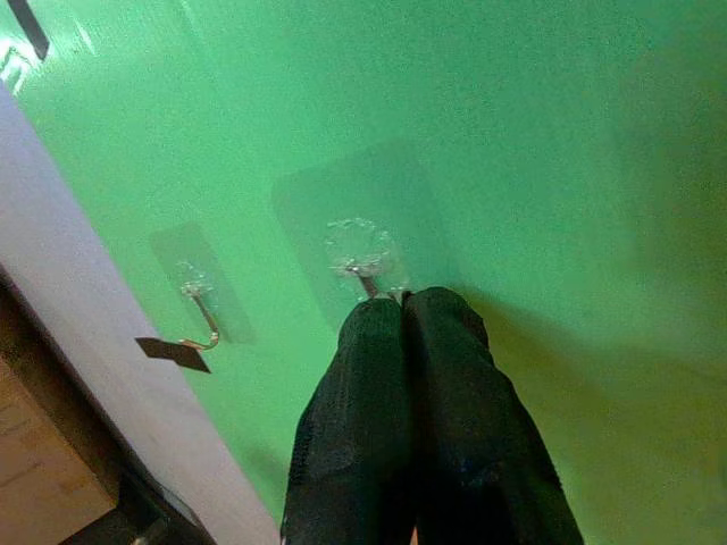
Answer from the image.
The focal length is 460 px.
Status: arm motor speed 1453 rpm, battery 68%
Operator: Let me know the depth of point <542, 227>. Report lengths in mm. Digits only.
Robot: 81
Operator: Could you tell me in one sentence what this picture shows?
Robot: A gripper with two dark fingers is reaching toward a hook stuck on a bright green surface, with another hook on a clear adhesive patch to the left.
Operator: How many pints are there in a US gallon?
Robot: There are 8 pints in a US gallon.
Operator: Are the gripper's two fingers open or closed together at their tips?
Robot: Closed together, or nearly so
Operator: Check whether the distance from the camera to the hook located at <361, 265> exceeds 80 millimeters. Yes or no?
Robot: yes
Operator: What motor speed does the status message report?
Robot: 1453 rpm
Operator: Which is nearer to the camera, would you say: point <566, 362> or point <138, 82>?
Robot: point <566, 362>
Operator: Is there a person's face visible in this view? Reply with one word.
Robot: No
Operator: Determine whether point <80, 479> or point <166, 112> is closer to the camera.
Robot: point <166, 112>
